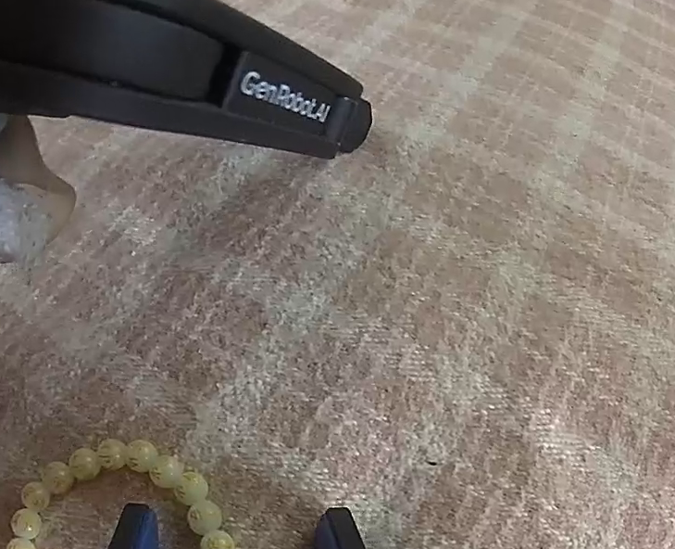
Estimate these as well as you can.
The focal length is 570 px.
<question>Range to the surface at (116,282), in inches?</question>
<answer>6.1in</answer>
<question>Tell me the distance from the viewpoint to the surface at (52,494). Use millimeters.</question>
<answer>118mm</answer>
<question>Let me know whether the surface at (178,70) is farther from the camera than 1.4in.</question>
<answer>yes</answer>
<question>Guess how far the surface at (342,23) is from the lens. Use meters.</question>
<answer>0.240m</answer>
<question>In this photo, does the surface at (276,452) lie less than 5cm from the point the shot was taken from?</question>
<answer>no</answer>
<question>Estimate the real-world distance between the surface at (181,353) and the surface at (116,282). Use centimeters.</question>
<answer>3.3cm</answer>
